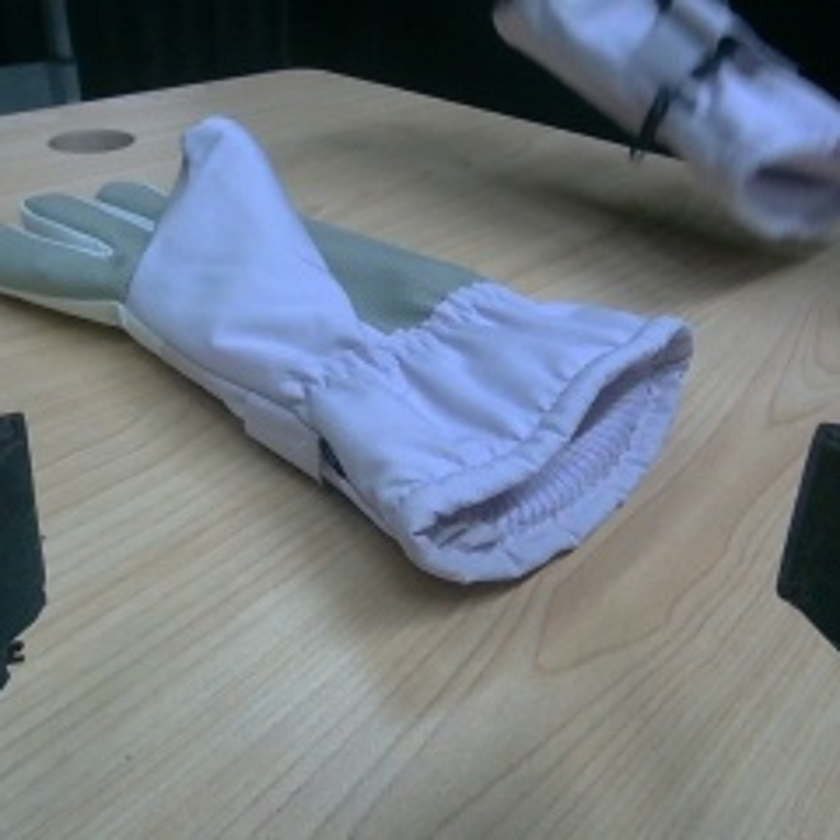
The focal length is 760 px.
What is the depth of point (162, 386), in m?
0.236
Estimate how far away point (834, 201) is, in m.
0.310
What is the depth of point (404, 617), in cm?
16.6
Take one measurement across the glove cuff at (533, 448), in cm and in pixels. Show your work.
True span: about 7.3 cm
Opposite edges: (451, 300), (582, 536)
Apparent span = sqrt((582 - 451)^2 + (536 - 300)^2) = 270 px
